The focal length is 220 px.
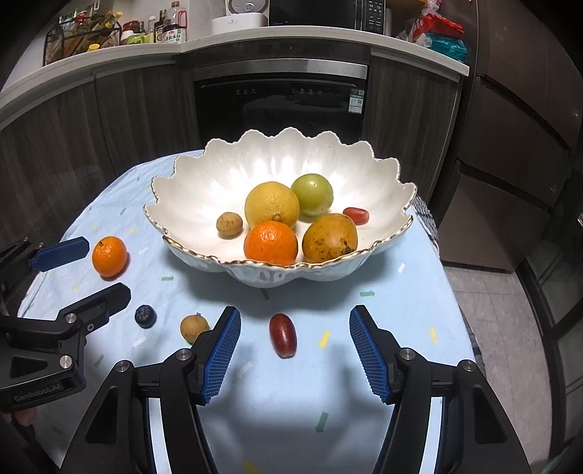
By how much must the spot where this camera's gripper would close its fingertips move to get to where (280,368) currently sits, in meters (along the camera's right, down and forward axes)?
(-0.011, 0.047, 0.015)

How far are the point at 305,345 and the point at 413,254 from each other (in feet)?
0.498

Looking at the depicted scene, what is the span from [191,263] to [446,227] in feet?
2.868

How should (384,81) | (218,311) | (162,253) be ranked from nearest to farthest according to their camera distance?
1. (218,311)
2. (162,253)
3. (384,81)

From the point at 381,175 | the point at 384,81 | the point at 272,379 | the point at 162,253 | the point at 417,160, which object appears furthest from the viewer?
the point at 417,160

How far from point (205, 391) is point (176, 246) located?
102 mm

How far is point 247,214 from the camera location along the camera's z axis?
21.0 cm

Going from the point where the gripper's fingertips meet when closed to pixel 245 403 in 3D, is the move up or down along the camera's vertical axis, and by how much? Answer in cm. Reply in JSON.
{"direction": "down", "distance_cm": 6.7}

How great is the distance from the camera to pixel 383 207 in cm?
23.1

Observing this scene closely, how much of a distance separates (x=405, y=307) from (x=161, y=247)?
0.864 ft

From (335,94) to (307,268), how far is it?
0.678 m

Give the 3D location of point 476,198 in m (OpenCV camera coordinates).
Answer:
(0.656, -0.188, 0.597)

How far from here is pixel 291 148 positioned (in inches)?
12.84

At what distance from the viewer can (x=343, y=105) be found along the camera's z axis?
60.0cm

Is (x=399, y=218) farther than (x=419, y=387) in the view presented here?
Yes

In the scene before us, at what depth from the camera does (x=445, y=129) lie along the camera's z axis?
56.9cm

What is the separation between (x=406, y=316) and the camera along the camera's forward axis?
0.170 m

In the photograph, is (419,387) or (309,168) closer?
(419,387)

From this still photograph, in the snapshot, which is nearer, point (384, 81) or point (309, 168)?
point (309, 168)

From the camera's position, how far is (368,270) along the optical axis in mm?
207

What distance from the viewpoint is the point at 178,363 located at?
0.219 feet

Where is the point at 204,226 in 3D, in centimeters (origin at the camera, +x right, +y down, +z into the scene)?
(-10.2, -2.6, 23.7)

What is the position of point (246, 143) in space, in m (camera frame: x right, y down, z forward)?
(-0.075, -0.165, 0.313)

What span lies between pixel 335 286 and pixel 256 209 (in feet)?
0.322

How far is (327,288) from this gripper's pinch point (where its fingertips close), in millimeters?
71

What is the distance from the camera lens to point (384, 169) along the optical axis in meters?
0.251

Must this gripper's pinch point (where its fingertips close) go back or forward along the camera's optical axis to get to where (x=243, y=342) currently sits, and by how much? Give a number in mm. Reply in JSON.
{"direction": "forward", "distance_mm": 29}
